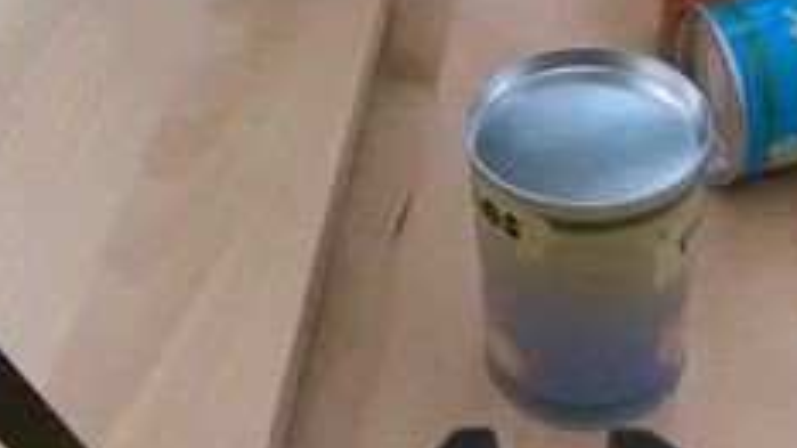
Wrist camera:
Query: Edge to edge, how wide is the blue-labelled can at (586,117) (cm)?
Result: Around 5.9 centimetres.
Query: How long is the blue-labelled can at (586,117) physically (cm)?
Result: Around 11.6 centimetres.
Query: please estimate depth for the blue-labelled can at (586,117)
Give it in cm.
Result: Around 31.0 centimetres.
